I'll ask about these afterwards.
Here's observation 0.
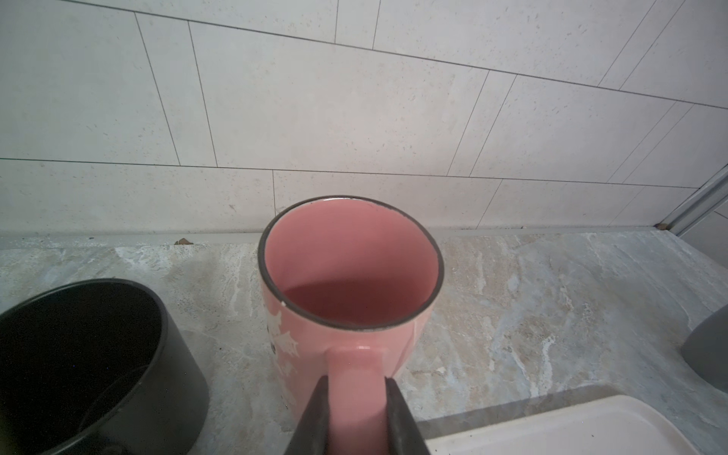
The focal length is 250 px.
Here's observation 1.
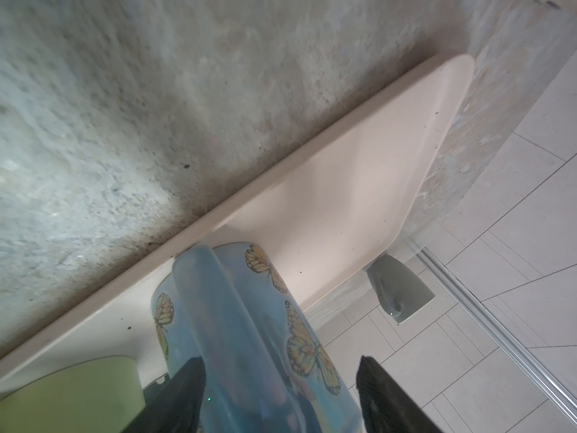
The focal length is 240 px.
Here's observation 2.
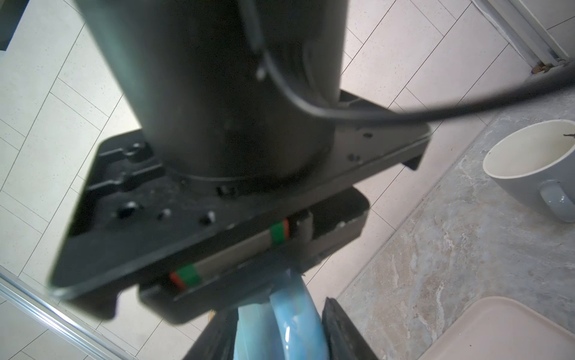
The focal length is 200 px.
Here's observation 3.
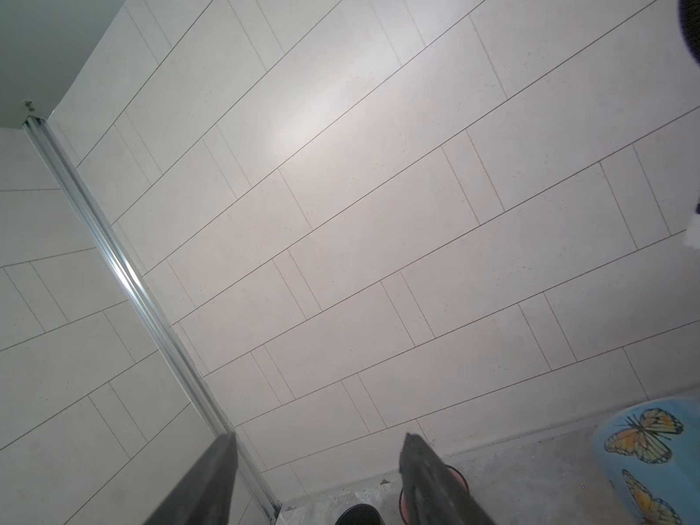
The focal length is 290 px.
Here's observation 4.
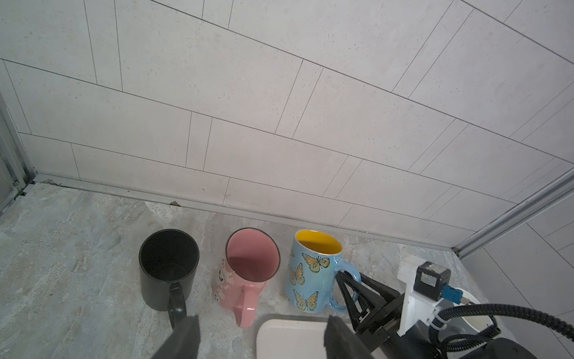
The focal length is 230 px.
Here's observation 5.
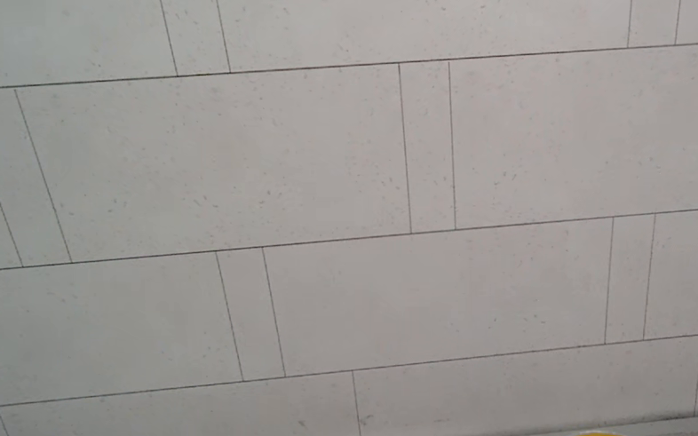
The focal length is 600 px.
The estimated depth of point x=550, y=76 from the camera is 44 cm.
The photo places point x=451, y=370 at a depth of 55 cm.
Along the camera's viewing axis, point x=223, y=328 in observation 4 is 35 cm out.
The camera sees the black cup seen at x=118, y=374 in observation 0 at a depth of 18 cm.
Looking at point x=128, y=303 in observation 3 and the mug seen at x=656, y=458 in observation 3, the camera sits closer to the mug seen at x=656, y=458 in observation 3.
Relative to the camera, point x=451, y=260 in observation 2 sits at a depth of 34 cm.
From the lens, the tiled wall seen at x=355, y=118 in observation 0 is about 28 cm away.
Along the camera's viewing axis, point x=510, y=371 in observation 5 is 54 cm out.
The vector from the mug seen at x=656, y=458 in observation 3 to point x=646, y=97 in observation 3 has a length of 43 cm.
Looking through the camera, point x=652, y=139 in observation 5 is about 45 cm away.
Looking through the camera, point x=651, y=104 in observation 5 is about 44 cm away.
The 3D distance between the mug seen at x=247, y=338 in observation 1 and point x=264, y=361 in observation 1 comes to 1 cm.
